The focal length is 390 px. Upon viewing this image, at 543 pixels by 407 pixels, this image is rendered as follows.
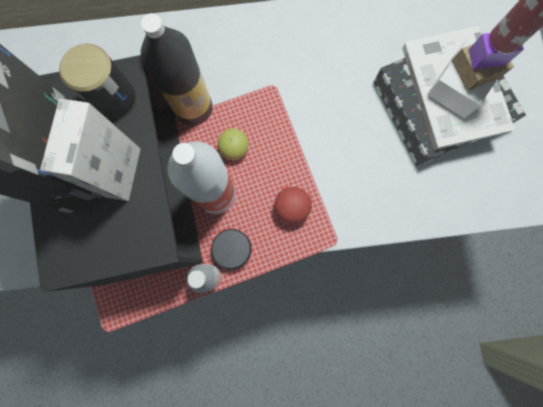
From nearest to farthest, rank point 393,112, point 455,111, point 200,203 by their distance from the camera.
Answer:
point 200,203
point 455,111
point 393,112

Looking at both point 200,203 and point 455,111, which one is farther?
point 455,111

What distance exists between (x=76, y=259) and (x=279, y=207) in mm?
376

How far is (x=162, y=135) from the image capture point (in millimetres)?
869

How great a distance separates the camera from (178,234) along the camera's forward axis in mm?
833

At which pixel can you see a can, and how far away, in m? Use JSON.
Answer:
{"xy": [97, 80], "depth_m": 0.549}

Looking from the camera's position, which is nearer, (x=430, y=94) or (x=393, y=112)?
(x=430, y=94)

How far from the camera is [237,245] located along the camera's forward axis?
80.1cm

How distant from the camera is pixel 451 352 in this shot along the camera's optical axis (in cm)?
159.3

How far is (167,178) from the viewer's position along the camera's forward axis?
33.58 inches

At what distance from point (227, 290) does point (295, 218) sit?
0.952 m

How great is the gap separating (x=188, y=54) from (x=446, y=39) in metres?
0.544

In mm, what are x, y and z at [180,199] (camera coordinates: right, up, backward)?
(-199, 10, -845)

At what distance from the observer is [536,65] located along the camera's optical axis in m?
0.902

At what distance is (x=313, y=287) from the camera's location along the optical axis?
5.380 feet

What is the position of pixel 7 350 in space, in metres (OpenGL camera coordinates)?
(-1.094, -0.611, -1.607)

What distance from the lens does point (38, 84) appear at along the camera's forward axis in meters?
0.577

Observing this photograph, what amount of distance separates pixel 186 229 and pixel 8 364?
1.328 m

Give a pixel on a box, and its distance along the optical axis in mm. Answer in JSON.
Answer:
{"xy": [90, 151], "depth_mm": 488}

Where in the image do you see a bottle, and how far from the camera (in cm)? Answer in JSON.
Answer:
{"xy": [204, 278], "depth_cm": 69.3}
